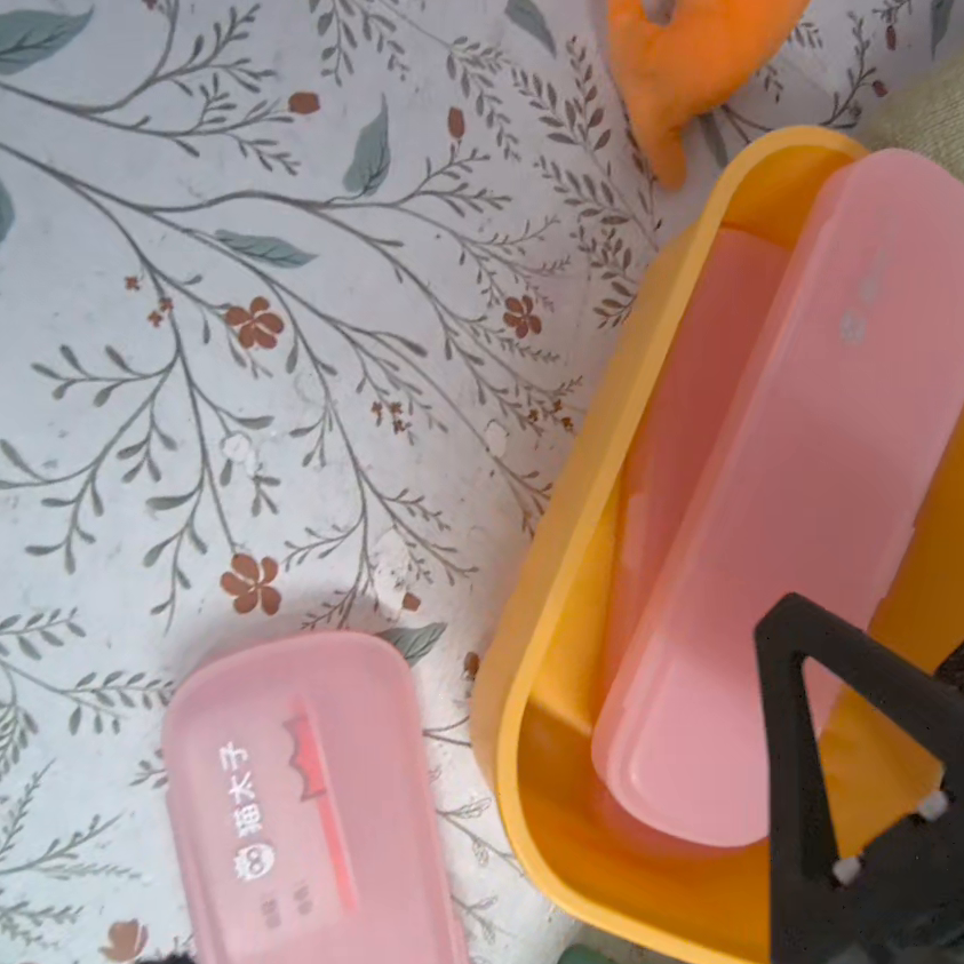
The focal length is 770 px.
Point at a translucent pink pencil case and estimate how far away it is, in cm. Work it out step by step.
Position in the image: (875, 335)
Endpoints: (628, 809), (945, 173)
Span in the image = sqrt((945 - 628)^2 + (809 - 173)^2) = 711 px
Physical span ≈ 21.0 cm
Depth = focal length * physical span / span in the image = 770 * 21.0 / 711 = 22.7 cm
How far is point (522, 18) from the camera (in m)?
0.267
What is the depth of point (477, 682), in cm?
25.5
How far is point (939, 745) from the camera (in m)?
0.140
